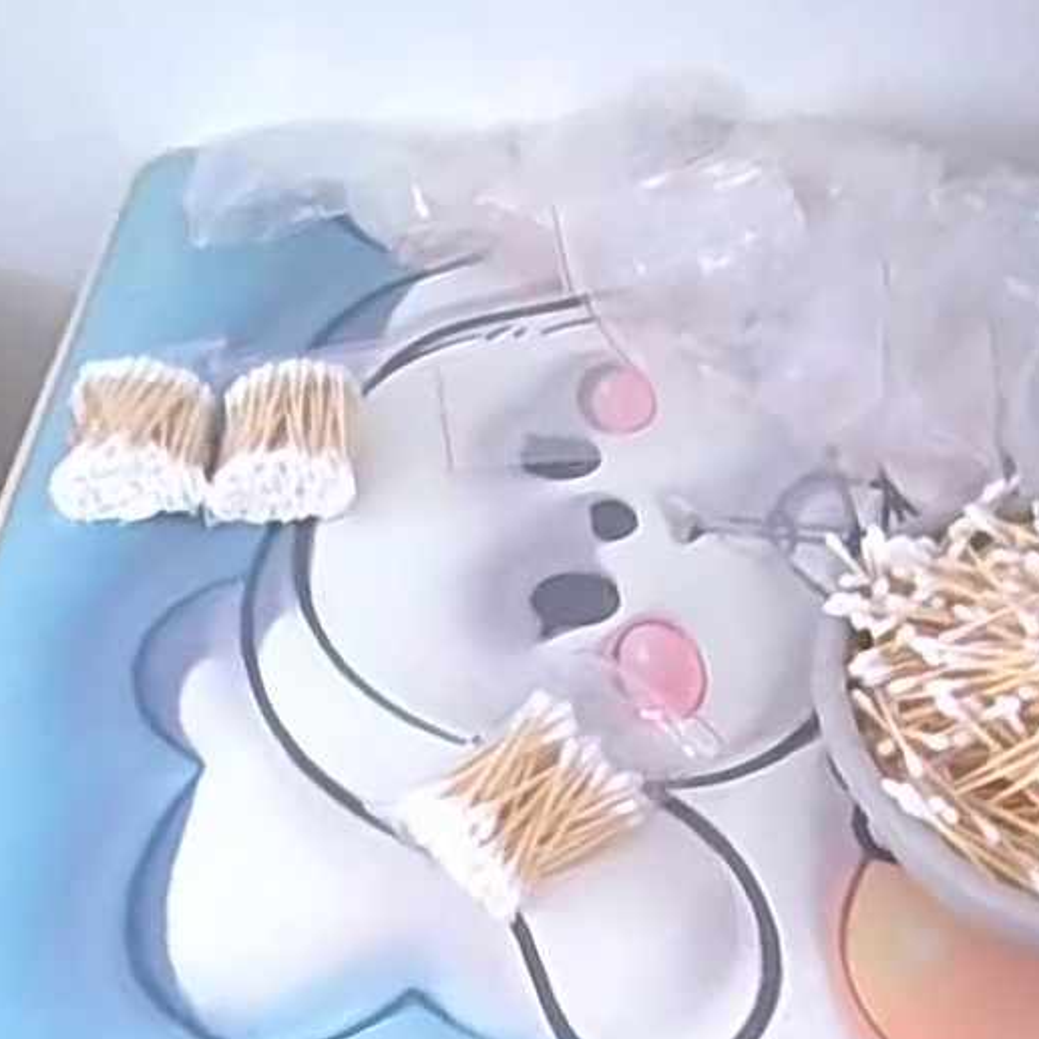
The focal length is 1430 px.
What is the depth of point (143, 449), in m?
0.594
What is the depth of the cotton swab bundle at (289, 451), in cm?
61.5
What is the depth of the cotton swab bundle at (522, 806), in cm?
49.5
